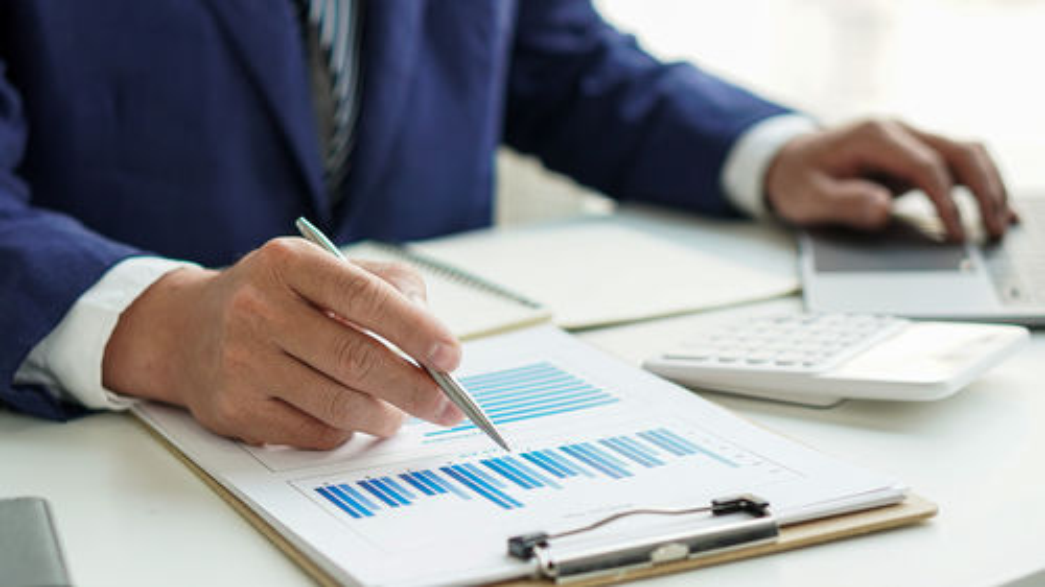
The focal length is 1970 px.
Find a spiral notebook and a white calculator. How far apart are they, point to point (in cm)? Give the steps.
Spiral notebook: at (460, 293), depth ≈ 98.3 cm
White calculator: at (837, 356), depth ≈ 86.6 cm
Gap across the image ≈ 17.1 cm
Depth gap = 98.3 − 86.6 = 11.7 cm
Total distance = √(gap across the image² + depth gap²) = √(17.1² + 11.7²) = 20.7 cm
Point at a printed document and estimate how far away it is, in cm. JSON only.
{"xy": [525, 489], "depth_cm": 74.4}
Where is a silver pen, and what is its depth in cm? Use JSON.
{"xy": [435, 374], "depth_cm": 77.8}
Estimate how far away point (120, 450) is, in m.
0.825
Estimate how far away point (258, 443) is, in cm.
81.0
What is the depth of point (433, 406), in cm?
78.0
